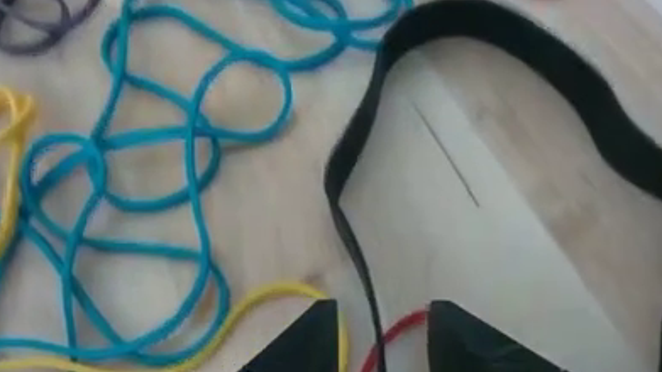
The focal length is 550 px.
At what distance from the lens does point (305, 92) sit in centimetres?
16.0

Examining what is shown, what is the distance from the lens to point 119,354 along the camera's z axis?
12.1 cm

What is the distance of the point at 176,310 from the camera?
129 millimetres

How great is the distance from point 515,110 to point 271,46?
0.074m

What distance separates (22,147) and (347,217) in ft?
0.295

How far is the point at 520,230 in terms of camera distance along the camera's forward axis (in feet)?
0.448

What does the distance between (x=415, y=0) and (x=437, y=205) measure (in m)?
0.072

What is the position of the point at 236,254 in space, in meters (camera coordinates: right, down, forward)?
(-0.024, 0.017, 0.136)

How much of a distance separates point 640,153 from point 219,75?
118 mm

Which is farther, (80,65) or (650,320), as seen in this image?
(80,65)

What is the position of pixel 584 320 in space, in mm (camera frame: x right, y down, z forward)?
(59, 31, 125)

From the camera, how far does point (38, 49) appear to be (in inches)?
6.71

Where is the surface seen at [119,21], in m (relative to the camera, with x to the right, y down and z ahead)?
(-0.065, -0.050, 0.172)

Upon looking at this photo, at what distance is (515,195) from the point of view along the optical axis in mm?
142

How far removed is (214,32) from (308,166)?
5.5 centimetres

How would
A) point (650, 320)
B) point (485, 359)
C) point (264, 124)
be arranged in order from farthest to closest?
point (264, 124)
point (650, 320)
point (485, 359)

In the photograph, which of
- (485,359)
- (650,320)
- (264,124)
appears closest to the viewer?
(485,359)

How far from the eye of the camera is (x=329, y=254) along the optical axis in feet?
0.443

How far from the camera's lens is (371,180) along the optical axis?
145 millimetres

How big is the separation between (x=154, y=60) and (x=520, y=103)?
108 mm

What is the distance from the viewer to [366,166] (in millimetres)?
147

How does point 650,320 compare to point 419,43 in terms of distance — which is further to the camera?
point 419,43
